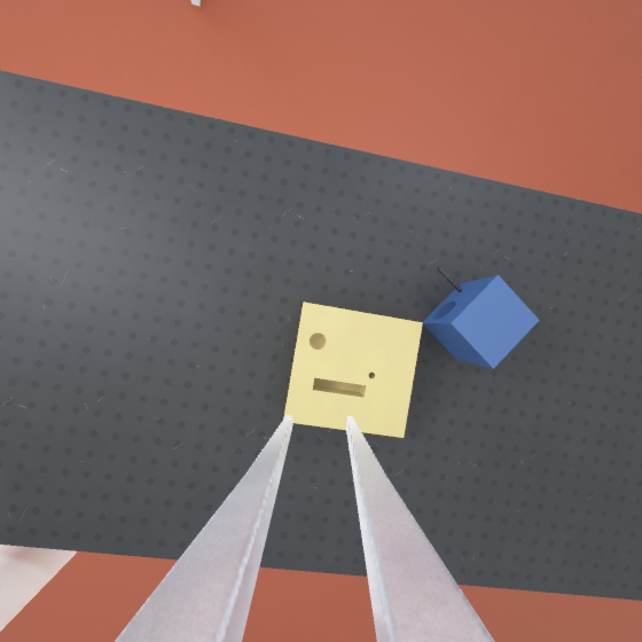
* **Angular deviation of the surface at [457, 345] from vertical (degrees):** 0
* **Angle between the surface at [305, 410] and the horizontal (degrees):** 0
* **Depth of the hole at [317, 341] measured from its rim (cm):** 0.9
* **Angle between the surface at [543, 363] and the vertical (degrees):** 90
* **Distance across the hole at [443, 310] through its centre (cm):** 3.2
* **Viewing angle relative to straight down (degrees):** 4
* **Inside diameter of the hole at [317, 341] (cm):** 2.0
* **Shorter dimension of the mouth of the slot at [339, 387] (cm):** 1.4
